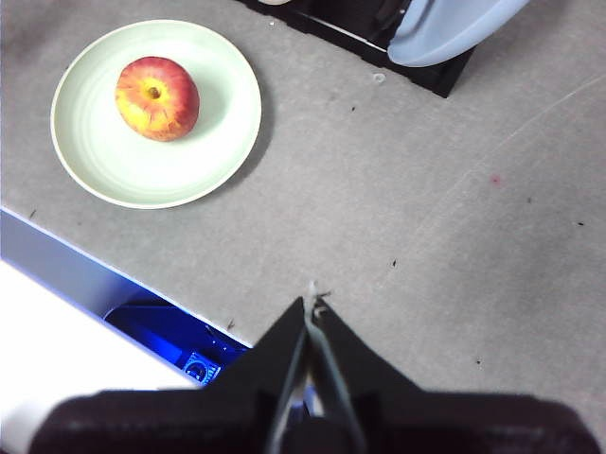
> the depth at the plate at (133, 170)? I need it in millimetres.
Around 412 mm.
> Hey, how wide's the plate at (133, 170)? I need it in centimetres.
Around 19.6 cm.
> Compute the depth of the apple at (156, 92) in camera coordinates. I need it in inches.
Around 14.7 in.
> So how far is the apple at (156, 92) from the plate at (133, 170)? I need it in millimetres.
Around 82 mm.
